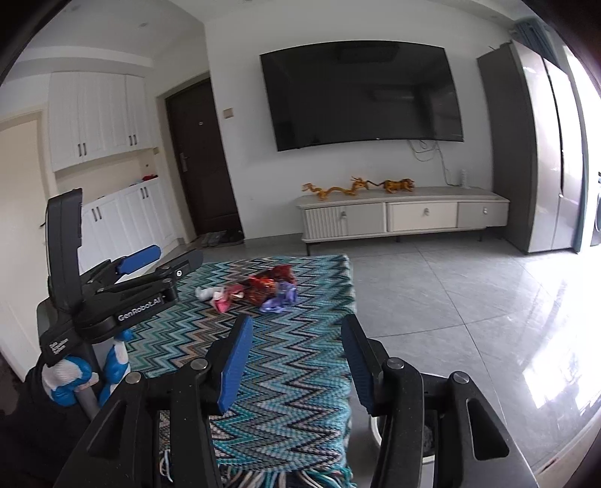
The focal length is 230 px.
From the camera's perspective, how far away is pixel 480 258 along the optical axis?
1.320 metres

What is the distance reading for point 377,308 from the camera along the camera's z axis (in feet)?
3.751

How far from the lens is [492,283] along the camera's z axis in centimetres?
105.3

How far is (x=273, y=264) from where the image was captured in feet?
2.324

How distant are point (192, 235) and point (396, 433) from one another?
3.137m

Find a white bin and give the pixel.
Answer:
(429, 440)

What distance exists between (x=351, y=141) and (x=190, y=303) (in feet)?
5.221

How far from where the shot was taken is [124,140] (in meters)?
1.710

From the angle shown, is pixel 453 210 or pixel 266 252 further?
pixel 266 252

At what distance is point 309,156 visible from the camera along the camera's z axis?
1.693 metres

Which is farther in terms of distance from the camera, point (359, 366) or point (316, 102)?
point (316, 102)

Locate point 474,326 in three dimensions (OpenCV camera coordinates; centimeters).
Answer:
(86.3, 31.4, 84.9)

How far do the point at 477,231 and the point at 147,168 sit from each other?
3.710 meters

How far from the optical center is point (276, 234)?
2081 millimetres

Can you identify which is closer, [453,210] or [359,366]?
[359,366]

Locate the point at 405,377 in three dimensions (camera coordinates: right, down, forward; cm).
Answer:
(3.8, 4.1, 6.8)

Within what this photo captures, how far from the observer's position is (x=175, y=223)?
2.641m

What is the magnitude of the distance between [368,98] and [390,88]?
0.213 metres

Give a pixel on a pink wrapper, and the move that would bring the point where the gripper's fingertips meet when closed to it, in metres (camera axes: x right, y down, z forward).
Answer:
(223, 302), offset (-0.178, 0.064, 0.408)

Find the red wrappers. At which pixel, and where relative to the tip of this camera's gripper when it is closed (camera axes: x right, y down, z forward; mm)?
(268, 283), offset (-68, 17, 421)
